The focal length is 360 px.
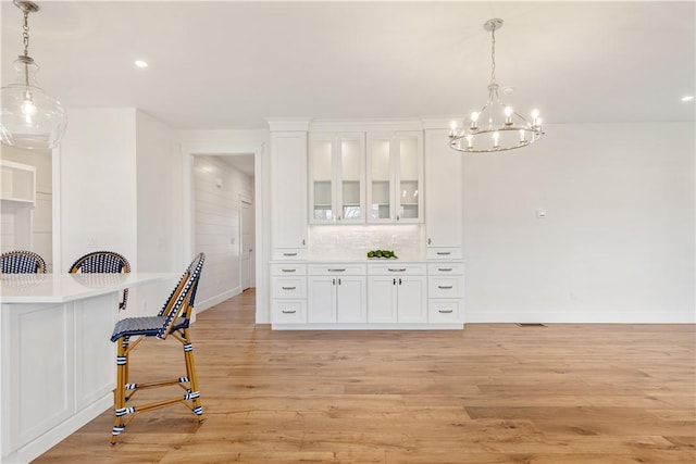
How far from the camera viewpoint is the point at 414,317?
4.39 meters

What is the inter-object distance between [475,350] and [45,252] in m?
6.29

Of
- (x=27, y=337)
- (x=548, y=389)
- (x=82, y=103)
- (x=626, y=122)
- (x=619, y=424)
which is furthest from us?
(x=626, y=122)

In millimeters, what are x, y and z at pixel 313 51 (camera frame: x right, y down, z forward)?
(-276, -1455, 2867)

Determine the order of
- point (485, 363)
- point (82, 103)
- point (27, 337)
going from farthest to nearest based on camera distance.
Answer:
point (82, 103), point (485, 363), point (27, 337)

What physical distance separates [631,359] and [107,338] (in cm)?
445

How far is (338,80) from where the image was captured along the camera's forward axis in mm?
3422

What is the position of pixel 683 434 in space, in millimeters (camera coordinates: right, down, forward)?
(1989, 1199, 2109)

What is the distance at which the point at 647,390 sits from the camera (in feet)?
8.82

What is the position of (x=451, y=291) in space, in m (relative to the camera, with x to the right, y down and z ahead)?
(1.29, 0.74, 4.41)

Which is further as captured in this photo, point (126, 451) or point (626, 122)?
point (626, 122)

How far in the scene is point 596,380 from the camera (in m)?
2.88

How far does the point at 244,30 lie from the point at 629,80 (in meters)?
3.62

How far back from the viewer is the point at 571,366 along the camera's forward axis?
319 cm

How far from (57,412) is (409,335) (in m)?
3.24

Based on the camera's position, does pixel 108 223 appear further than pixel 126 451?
Yes

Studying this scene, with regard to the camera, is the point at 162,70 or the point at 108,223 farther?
the point at 108,223

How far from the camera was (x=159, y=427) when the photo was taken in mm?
2199

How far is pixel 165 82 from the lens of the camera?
3414 mm

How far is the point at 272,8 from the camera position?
2332 mm

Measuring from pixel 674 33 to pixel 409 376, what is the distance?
332 cm

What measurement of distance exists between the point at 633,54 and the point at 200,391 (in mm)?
4422

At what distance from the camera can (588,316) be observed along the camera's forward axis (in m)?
4.79
